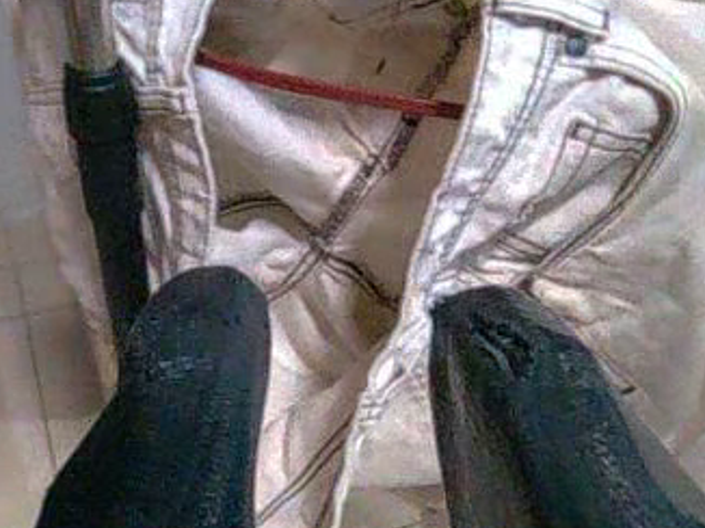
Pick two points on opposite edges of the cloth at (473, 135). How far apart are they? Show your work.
Real span ≈ 23.8 cm
Opposite edges: (151, 255), (665, 64)
Span in the image = √((665 - 151)² + (255 - 64)²) = 548 px
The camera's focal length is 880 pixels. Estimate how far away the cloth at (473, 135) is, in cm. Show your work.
Distance from the camera = focal length · real span / span in the image = 880 · 23.8 / 548 = 38.2 cm
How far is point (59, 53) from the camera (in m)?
0.389
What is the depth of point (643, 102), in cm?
34.3
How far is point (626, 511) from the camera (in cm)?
6.2
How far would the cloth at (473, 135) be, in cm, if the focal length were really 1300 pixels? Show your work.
Distance from the camera = focal length · real span / span in the image = 1300 · 23.8 / 548 = 56.5 cm
